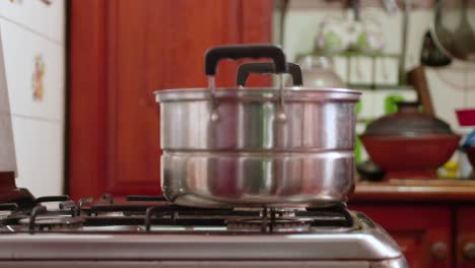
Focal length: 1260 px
How much is the width of the aluminum steamer pot? Give it in cm.
26 centimetres.
I want to know how far the pot side handle seen at column 243, row 54 is from the camera. Give it in cm.
167 centimetres.
What would a ruler say the round lid seen at column 407, row 123 is, lengthwise? Give it in cm.
21 centimetres.
How far from the bowl seen at column 410, row 153 is the round lid seen at column 407, row 123? Give it in cm.
8 centimetres.
Depth to the aluminum steamer pot, please. Give it in cm.
168 centimetres.
